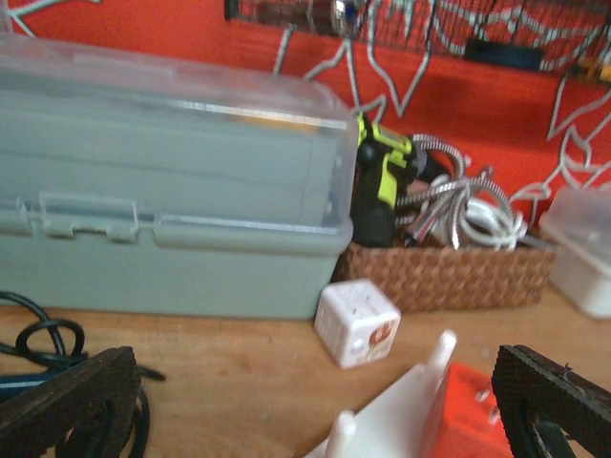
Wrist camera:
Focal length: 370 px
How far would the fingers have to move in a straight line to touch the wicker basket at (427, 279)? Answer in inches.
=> 12.9 inches
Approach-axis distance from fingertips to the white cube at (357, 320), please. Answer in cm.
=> 18.4 centimeters
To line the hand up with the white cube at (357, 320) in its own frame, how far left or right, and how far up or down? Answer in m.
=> right by 0.036 meters; down by 0.132 meters
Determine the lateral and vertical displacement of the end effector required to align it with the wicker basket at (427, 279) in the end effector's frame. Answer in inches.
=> right by 4.7 inches; down by 5.7 inches
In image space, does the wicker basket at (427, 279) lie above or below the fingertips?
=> above
